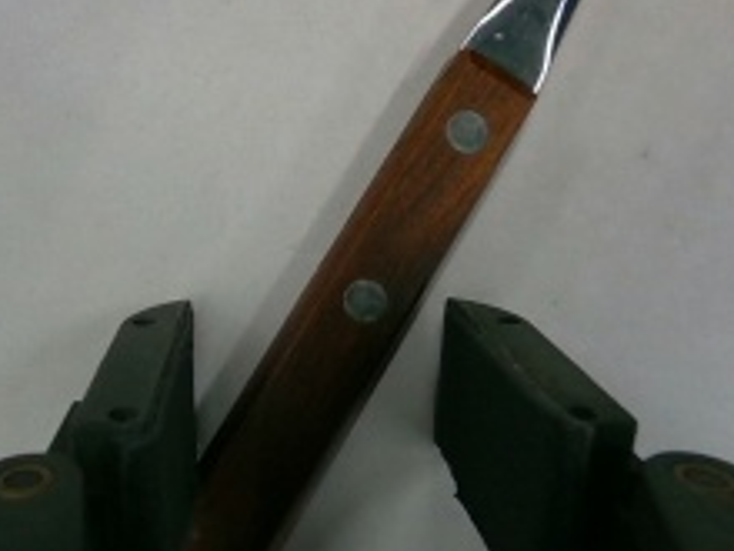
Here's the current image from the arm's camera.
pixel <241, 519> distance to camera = 9.4 centimeters.
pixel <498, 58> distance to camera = 11.0 centimeters.
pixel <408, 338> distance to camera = 11.2 centimeters.
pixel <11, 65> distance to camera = 10.2 centimeters.
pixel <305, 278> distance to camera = 10.9 centimeters.
